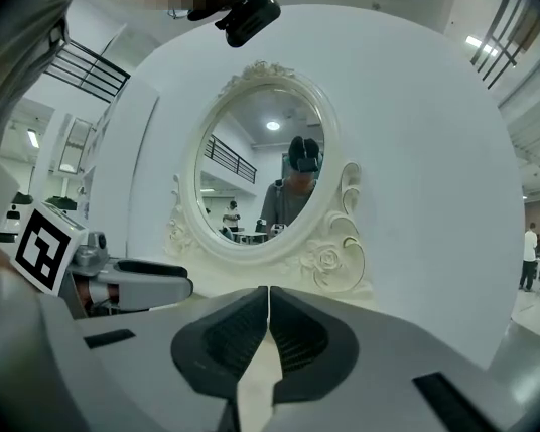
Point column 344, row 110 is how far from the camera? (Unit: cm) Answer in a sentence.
The estimated depth of point column 344, row 110 from the camera is 34.0 centimetres.
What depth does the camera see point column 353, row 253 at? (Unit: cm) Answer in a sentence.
From the lens, point column 353, row 253 is about 30.4 centimetres away.
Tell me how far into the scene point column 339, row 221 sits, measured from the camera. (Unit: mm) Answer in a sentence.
Point column 339, row 221 appears at a camera distance of 319 millimetres.
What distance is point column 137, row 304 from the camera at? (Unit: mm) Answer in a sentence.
The distance between the lens and point column 137, row 304 is 106 millimetres.
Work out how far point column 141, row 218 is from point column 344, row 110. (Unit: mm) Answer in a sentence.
As the crow flies, point column 141, row 218 to point column 344, row 110 is 996 millimetres.
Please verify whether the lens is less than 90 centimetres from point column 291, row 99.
Yes.
